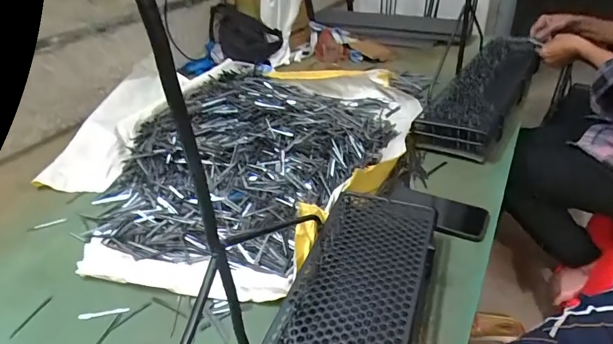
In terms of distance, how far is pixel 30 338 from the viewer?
53.0cm

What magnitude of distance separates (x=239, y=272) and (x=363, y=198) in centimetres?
21.5

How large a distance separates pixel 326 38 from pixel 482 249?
1200 mm

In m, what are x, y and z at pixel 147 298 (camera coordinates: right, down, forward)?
(-0.226, 0.181, 0.559)

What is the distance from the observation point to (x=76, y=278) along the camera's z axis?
0.61 meters

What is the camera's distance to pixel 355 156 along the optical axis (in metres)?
0.77

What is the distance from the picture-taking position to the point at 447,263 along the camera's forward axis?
55.9 centimetres

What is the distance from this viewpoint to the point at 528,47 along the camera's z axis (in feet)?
3.41

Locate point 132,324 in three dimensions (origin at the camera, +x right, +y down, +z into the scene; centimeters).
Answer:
(-23.5, 20.7, 52.9)

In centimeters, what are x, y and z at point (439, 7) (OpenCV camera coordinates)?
(61.7, -76.4, 181.2)

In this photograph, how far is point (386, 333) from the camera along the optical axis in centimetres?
40.9

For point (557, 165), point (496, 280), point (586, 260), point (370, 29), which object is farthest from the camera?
point (370, 29)

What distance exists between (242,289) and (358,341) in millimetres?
201

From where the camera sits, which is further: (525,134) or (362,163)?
(525,134)

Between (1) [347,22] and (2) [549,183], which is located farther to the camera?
(1) [347,22]

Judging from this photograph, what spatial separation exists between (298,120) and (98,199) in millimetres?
440

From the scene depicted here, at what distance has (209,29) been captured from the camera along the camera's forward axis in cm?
144.8

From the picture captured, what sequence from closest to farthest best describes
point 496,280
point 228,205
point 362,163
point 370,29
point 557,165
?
point 228,205
point 362,163
point 557,165
point 496,280
point 370,29

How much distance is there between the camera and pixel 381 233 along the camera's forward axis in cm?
54.4

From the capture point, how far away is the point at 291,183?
28.60 inches

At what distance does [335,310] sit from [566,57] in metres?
0.92

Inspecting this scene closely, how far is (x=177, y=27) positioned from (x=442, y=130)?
1.02 metres

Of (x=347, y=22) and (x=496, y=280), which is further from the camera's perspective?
(x=347, y=22)
